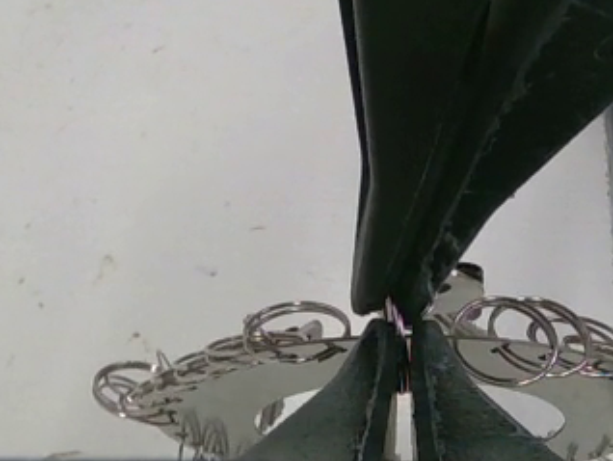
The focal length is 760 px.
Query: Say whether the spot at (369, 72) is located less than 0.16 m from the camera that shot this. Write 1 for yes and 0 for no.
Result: 1
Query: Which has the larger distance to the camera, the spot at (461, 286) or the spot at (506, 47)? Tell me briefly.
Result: I think the spot at (461, 286).
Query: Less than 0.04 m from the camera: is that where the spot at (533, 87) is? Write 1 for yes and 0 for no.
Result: 0
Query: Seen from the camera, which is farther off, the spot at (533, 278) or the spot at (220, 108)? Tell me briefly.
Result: The spot at (220, 108) is the farther one.
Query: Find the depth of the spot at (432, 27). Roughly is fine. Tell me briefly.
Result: Maybe 0.09 m.
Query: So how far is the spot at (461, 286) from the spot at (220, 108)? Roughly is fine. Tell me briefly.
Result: ~0.26 m
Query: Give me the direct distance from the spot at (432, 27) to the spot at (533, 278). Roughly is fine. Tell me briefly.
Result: Looks like 0.27 m.
